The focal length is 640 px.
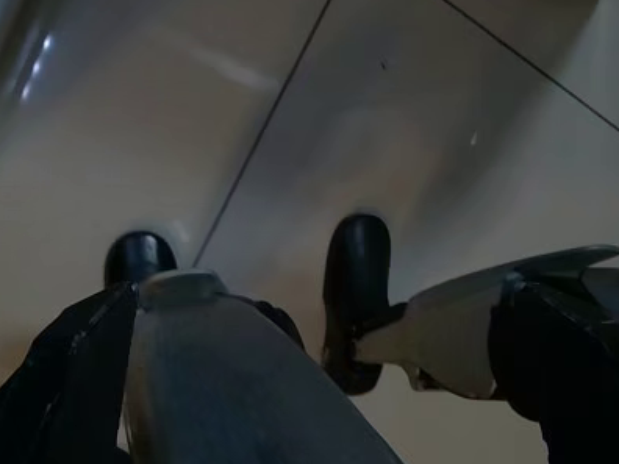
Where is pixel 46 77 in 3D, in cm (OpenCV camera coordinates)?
(-24.3, -14.3, 58.2)

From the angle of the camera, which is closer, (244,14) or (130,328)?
(130,328)

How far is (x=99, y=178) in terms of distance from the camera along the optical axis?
0.61 metres

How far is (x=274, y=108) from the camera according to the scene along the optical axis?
650mm

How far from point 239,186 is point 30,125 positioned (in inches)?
8.09

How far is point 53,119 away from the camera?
0.59 meters

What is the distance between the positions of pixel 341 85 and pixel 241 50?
109 mm

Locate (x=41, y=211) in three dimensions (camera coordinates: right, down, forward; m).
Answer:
(-0.255, -0.019, 0.600)

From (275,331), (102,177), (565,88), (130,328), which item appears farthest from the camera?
(565,88)

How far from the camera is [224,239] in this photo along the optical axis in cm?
65.4

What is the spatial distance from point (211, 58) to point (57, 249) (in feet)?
0.78

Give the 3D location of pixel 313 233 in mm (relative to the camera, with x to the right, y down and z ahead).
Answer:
(4, 2, 680)

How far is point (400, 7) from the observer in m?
0.67

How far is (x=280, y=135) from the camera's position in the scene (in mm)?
655

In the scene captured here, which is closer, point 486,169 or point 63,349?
point 63,349

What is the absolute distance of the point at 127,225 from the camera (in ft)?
2.05

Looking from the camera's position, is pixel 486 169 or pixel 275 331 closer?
pixel 275 331

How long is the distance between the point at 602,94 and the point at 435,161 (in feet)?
0.75

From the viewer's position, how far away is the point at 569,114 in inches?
29.48

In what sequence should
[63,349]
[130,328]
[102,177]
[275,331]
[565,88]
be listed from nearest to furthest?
[63,349] → [130,328] → [275,331] → [102,177] → [565,88]

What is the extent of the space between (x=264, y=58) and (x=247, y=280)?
22.7 centimetres

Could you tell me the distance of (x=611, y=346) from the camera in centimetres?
8.7

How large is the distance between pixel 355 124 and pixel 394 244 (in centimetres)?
13.9
